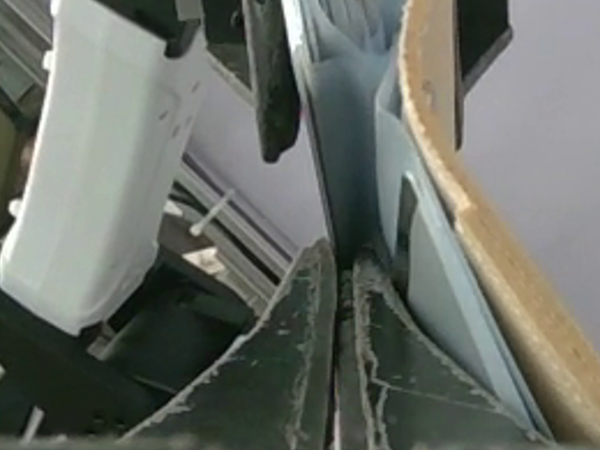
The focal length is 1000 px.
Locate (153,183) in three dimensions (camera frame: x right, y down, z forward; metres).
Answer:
(-0.061, -0.018, 0.420)

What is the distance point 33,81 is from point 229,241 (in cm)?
19.7

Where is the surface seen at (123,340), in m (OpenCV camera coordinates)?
(-0.083, 0.054, 0.483)

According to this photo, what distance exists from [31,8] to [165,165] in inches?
16.12

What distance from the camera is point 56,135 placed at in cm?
39.9

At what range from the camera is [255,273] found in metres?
0.793

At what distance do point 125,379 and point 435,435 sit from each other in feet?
1.336

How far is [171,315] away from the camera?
1.629 ft

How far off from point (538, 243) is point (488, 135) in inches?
3.66

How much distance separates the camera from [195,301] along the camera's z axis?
50.5 cm

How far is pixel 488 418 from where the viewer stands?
8.5 centimetres

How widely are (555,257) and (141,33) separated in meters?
0.465

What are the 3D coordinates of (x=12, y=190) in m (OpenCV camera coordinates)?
(-0.209, -0.027, 0.742)

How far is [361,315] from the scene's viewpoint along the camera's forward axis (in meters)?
0.113

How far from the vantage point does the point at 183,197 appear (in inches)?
31.09

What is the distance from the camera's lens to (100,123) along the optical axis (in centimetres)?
38.9

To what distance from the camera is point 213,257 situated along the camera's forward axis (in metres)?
0.781
